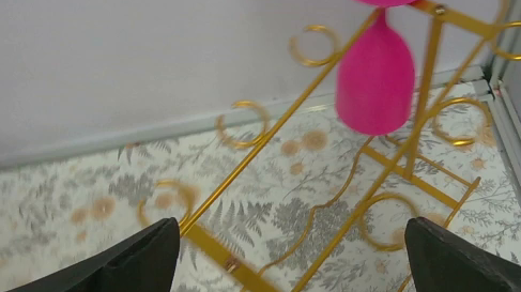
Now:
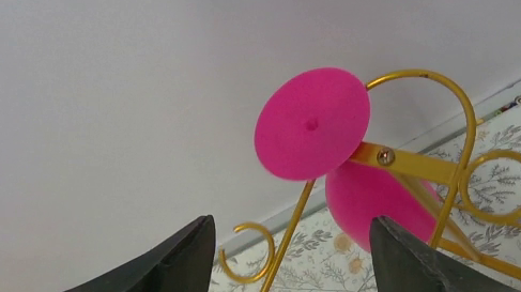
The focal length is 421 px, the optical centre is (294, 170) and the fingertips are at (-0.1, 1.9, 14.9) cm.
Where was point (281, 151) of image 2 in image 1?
out of view
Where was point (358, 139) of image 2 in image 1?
out of view
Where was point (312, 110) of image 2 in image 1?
out of view
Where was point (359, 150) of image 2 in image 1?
[417, 2]
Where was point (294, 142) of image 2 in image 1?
out of view
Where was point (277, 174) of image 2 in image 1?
out of view
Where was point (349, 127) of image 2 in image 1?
out of view
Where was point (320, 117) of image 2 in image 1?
out of view
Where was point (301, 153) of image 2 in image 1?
out of view
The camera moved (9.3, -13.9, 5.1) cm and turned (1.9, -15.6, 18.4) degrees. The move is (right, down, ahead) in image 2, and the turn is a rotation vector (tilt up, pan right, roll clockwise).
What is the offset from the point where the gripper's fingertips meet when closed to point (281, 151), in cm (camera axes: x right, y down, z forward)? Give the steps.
In image 1: out of view, so can't triangulate
Depth ≈ 24.9 cm
Right of the camera = (x - centre x) · depth / focal length = (281 - 294) · 24.9 / 421 = -0.8 cm
Down from the camera = (y - centre y) · depth / focal length = (151 - 170) · 24.9 / 421 = -1.1 cm
From the fingertips = (right, down, depth) - fingertips = (-0.8, -1.1, 24.9) - (-0.1, 1.9, 14.9) = (-0.7, -3.0, 10.0) cm
Would closing now pinch that exact spot? no
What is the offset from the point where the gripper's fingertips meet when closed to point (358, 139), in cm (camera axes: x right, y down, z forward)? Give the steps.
In image 1: out of view, so can't triangulate
Depth ≈ 22.7 cm
Right of the camera = (x - centre x) · depth / focal length = (358 - 294) · 22.7 / 421 = 3.5 cm
Down from the camera = (y - centre y) · depth / focal length = (139 - 170) · 22.7 / 421 = -1.7 cm
From the fingertips = (right, down, depth) - fingertips = (3.5, -1.7, 22.7) - (-0.1, 1.9, 14.9) = (3.6, -3.6, 7.8) cm
Would closing now pinch that exact spot? no
